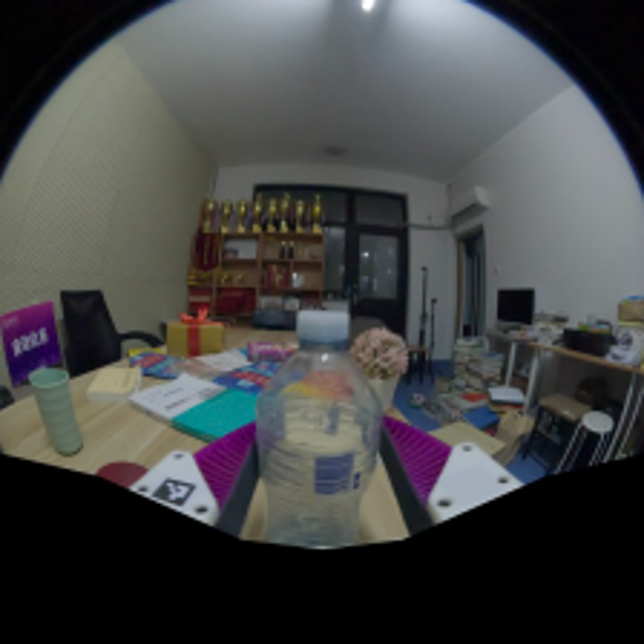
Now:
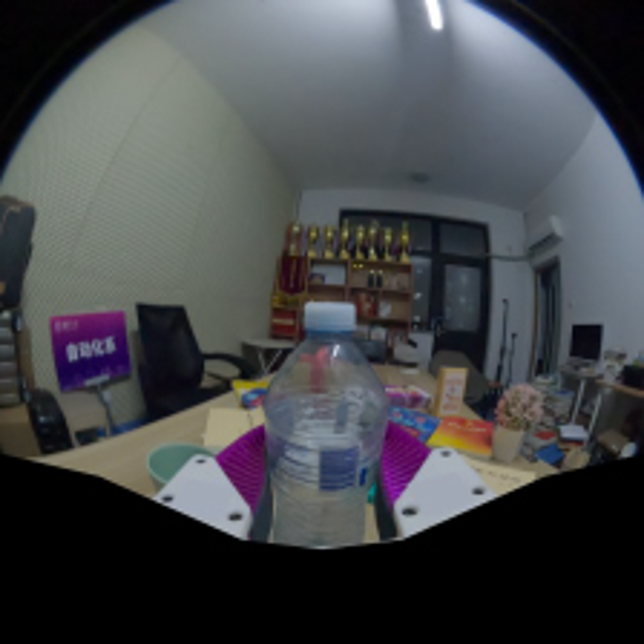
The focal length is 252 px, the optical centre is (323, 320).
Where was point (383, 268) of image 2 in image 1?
[295, 240]
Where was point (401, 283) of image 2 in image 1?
[312, 253]
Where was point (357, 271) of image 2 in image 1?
[269, 244]
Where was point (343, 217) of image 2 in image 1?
[257, 192]
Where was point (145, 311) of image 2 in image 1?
[68, 299]
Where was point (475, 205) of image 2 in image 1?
[395, 177]
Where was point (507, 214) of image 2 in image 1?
[429, 185]
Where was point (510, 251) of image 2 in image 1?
[430, 220]
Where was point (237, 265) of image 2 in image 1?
[151, 246]
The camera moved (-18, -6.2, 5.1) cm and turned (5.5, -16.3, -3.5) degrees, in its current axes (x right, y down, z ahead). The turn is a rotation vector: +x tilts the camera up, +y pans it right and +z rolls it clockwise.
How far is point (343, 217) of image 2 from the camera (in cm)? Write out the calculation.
Match in image 1: (257, 192)
Lens distortion: too large to triangulate
Depth by eye ≈ 351.8 cm
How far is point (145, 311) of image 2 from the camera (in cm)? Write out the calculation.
Match in image 1: (68, 299)
Lens distortion: too large to triangulate
Depth by eye ≈ 121.5 cm
